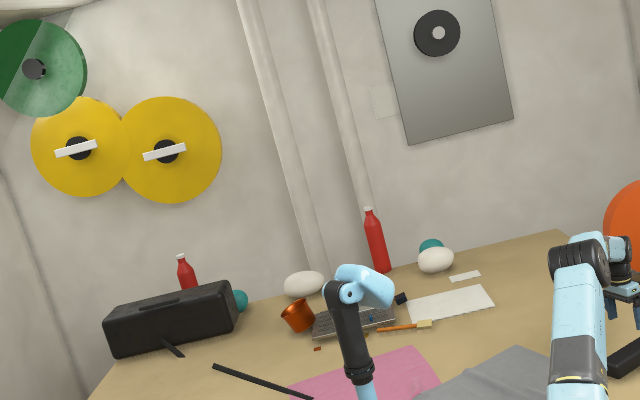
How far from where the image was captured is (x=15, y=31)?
342.7 centimetres

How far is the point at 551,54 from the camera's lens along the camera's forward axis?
352.1cm

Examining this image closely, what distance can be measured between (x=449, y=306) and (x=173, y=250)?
6.540ft

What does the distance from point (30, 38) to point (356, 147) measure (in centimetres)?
197.9

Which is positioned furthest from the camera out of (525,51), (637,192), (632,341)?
(525,51)

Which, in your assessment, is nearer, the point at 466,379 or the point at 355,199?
the point at 466,379

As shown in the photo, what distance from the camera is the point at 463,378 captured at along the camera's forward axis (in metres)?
1.942

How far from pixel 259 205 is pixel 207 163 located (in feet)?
1.416

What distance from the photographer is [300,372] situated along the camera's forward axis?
2283 millimetres

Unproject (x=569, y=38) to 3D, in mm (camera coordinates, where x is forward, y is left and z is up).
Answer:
(3500, -1464, 948)

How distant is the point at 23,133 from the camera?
369.6 centimetres

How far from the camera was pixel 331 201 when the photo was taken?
12.244 feet

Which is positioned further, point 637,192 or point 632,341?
point 637,192

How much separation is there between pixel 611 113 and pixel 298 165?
1905 millimetres

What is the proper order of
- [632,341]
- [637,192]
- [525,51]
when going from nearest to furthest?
1. [632,341]
2. [637,192]
3. [525,51]

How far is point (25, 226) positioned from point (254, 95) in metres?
1.702

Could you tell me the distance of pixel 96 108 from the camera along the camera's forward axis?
11.495 ft

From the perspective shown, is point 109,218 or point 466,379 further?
point 109,218

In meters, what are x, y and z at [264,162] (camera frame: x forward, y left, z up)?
(3.694, 0.344, 0.232)

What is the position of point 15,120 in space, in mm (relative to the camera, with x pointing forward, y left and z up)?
(3681, 1880, 491)

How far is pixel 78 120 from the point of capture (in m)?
3.521

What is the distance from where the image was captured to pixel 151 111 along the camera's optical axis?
3.499 meters

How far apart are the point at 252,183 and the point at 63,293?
1456 mm
